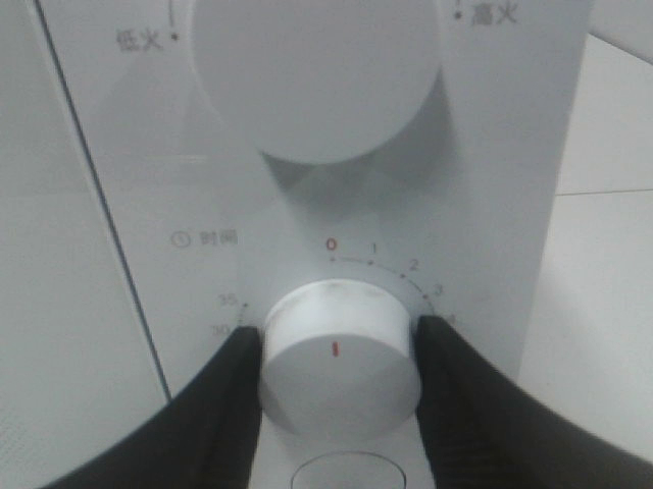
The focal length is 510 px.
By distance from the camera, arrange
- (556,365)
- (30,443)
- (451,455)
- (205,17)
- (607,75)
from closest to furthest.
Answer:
(205,17) → (451,455) → (30,443) → (556,365) → (607,75)

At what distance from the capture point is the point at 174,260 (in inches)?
4.27

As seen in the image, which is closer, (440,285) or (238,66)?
(238,66)

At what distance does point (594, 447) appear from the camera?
68mm

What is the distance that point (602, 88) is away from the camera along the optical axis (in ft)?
1.862

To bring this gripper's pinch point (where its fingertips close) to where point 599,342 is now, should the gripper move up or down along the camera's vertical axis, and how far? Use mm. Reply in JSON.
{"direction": "down", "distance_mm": 29}

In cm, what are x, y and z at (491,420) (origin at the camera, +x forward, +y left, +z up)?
(7.6, -2.4, -2.9)

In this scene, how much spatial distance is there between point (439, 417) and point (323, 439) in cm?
3.3

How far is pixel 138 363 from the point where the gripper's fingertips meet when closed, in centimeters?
4.6

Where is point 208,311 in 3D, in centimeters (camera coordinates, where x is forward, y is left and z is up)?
(11.6, 2.7, -1.9)

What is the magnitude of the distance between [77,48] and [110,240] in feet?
0.125

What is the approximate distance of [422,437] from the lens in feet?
0.366

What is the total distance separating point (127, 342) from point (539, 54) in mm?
106

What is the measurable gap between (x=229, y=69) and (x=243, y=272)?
1.96 inches

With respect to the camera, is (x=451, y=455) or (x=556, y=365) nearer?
(x=451, y=455)

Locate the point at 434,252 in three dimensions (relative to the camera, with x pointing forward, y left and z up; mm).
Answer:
(111, -23, -6)

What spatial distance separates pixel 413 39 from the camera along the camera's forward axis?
73 mm

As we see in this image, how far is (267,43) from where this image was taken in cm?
7.2

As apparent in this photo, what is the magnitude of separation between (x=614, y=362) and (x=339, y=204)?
0.721 feet

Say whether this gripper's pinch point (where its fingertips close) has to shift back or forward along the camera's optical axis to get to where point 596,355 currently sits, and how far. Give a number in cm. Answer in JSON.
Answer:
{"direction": "forward", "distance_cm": 14.0}

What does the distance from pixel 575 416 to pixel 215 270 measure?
0.193 meters

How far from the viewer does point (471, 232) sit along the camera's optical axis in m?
0.109

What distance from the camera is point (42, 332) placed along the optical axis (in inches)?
4.61

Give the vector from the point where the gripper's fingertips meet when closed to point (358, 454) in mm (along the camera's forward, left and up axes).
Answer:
(27, -9, -35)

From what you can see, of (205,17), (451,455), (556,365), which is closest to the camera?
(205,17)

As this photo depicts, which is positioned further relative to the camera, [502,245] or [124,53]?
[502,245]

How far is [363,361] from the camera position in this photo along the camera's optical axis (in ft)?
0.349
